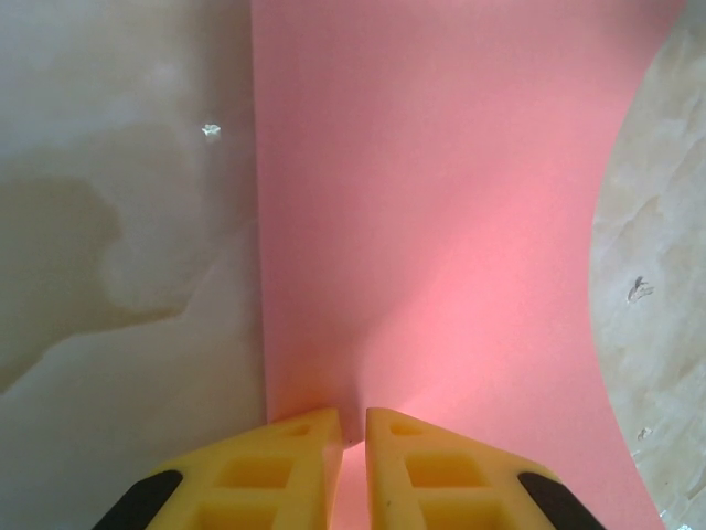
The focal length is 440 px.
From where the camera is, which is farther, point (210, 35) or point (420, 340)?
point (420, 340)

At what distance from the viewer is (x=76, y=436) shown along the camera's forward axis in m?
0.067

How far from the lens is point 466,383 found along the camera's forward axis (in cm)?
10.9

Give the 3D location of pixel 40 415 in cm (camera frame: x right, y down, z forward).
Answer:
(-4.6, 2.2, 6.4)

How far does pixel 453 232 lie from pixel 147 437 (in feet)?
0.230

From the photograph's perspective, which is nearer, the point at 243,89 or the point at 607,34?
the point at 243,89

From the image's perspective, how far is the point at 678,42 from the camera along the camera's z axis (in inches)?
4.35

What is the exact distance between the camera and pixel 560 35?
0.090 metres

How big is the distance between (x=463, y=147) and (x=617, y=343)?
97 mm

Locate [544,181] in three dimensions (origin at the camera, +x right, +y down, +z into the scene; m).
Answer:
(0.046, -0.020, 0.101)

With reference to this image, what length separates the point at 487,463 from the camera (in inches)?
2.61

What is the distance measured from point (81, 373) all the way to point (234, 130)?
0.142 feet

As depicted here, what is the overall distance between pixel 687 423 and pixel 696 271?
0.268 ft

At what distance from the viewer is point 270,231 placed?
7.3 centimetres

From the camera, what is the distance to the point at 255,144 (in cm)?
6.7

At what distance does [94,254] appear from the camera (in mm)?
61

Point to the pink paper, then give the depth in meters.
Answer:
(441,221), 0.090 meters

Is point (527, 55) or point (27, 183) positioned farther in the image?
point (527, 55)
